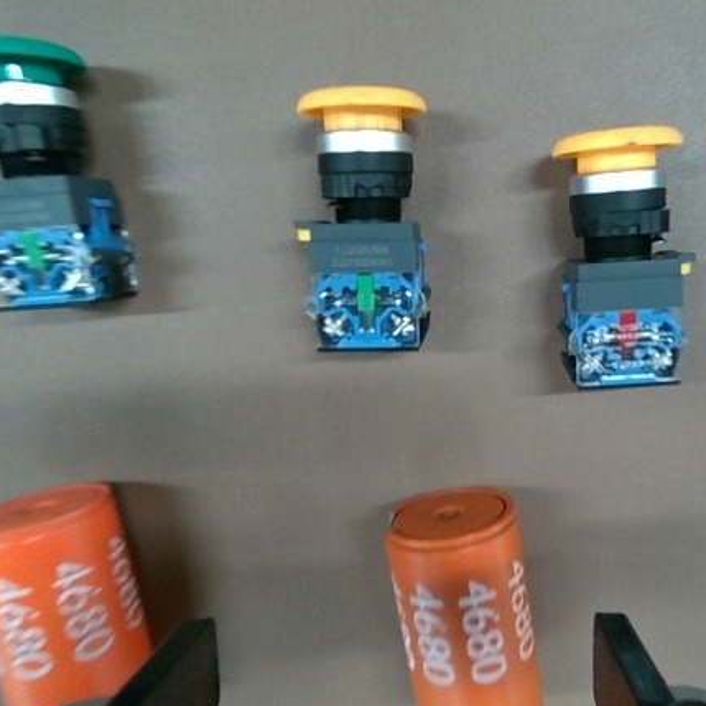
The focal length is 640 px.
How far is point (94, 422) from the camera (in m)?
0.233
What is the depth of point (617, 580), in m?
0.242
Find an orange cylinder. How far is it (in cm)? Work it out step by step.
Pixel: (468, 624)
Edges: (403, 633), (531, 615)
Span in pixels = sqrt((531 - 403)**2 + (633 - 615)**2) = 129 px
True span ~ 4.3 cm
Distance from the camera = focal length * true span / span in pixels = 640 * 4.3 / 129 = 21.3 cm
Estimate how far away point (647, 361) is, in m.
0.197
